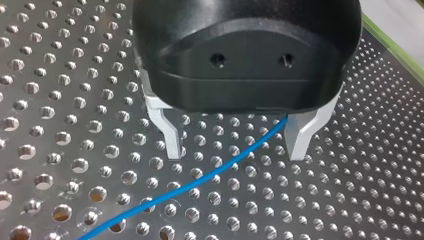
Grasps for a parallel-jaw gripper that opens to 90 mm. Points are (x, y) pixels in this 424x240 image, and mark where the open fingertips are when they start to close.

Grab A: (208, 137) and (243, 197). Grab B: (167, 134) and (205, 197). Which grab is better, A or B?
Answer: A

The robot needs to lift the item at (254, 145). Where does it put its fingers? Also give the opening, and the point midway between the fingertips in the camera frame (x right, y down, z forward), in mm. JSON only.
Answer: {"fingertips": [[211, 154], [233, 184]], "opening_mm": 27, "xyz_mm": [5, 28, 214]}

